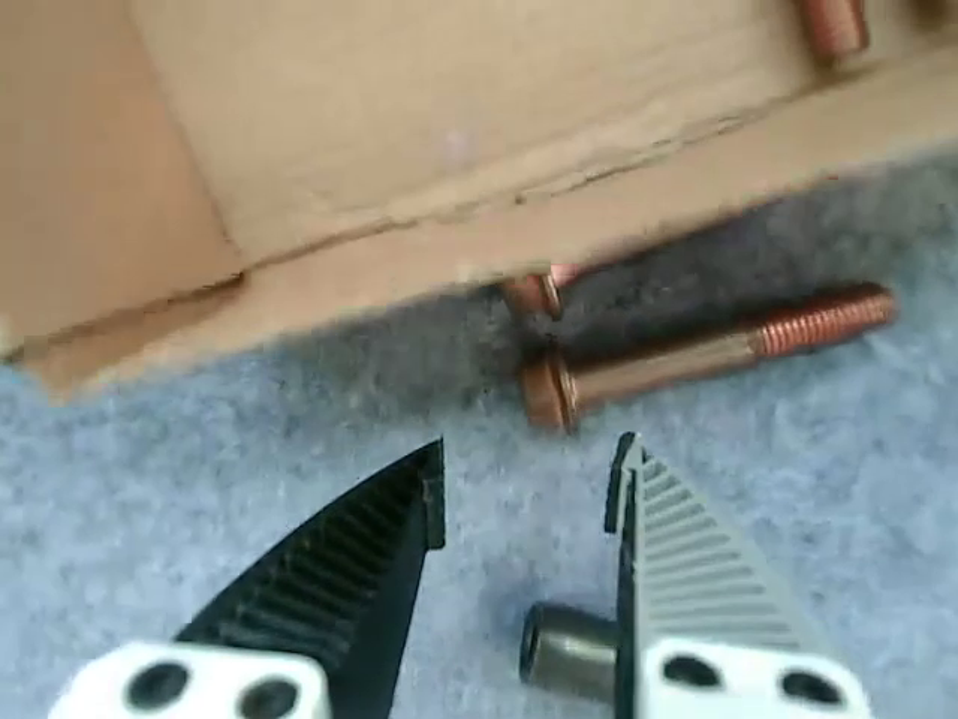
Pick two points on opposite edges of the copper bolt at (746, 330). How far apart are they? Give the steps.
Real size ≈ 6.7 cm
Edges: (526, 401), (883, 287)
Apparent size = √((883 − 526)² + (401 − 287)²) = 375 px
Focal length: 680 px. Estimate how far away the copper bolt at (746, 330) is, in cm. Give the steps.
Depth = focal length × real size / apparent size = 680 × 6.7 / 375 = 12.1 cm
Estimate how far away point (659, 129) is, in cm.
12.2
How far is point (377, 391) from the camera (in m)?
0.14
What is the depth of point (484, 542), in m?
0.14
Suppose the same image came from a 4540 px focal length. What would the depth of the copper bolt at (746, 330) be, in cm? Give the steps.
Depth = focal length × real size / apparent size = 4540 × 6.7 / 375 = 81.1 cm
